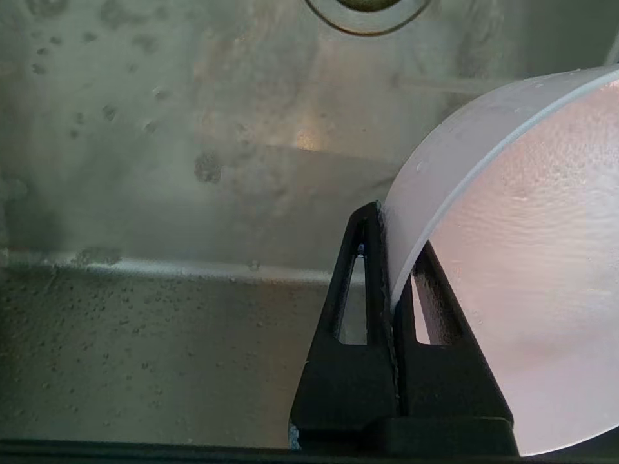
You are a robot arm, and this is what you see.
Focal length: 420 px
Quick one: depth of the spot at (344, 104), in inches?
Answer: Approx. 13.0 in.
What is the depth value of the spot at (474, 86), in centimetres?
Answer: Approx. 33.6 cm.
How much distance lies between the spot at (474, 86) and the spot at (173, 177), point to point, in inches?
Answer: Approx. 10.0 in.
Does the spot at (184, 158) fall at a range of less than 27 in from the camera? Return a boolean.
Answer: True
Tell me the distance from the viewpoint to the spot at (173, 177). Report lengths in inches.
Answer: Approx. 12.9 in.
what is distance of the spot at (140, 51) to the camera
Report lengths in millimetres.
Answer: Approx. 293 mm.
